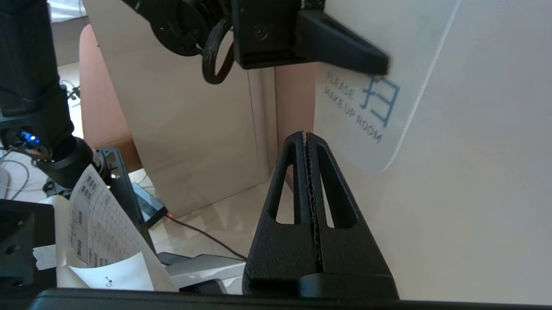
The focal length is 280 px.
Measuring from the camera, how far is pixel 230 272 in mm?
724

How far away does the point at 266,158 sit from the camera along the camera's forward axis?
108.1cm

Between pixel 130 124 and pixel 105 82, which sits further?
pixel 105 82

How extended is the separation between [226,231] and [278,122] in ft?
1.468

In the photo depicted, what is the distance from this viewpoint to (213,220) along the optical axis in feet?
3.439

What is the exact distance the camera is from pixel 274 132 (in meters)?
1.033

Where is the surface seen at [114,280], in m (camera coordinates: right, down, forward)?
(-0.136, 0.104, 0.227)

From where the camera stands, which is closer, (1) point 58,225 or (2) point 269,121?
(1) point 58,225

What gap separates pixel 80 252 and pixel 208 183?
78.4cm

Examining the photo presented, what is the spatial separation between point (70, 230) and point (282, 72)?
2.357ft

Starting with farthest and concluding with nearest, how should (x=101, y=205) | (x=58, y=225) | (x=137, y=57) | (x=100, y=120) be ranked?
(x=100, y=120)
(x=137, y=57)
(x=101, y=205)
(x=58, y=225)

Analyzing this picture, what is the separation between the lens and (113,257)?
299 millimetres

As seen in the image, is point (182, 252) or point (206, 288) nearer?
point (206, 288)

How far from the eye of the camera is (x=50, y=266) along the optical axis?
200 mm

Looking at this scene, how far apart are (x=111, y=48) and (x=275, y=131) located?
0.582m

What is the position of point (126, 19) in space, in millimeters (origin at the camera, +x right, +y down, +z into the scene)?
(-319, -285, 574)

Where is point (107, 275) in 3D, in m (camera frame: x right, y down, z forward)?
(-0.139, 0.097, 0.221)

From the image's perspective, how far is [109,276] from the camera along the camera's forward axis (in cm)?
22.2

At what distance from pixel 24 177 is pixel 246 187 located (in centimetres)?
101.8

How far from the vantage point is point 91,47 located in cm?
115.3

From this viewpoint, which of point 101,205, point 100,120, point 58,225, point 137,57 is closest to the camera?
point 58,225

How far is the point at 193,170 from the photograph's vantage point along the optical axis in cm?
94.2

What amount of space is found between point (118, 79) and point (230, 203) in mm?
600
